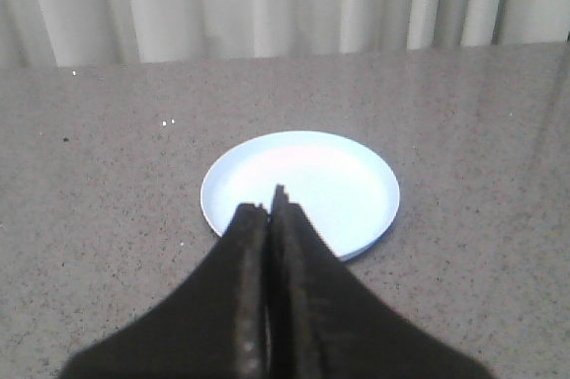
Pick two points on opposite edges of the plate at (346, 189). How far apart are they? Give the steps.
True size ≈ 18.3 cm
Edges: (209, 170), (396, 209)
Size in the image = √((396 − 209)² + (209 − 170)²) = 191 px
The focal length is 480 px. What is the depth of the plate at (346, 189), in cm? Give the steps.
Depth = focal length × true size ÷ size in the image = 480 × 18.3 ÷ 191 = 46.0 cm
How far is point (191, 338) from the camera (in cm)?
6.4
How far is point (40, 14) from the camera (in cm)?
71.7
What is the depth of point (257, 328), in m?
0.068
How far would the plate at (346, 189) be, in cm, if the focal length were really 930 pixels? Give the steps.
Depth = focal length × true size ÷ size in the image = 930 × 18.3 ÷ 191 = 89.1 cm
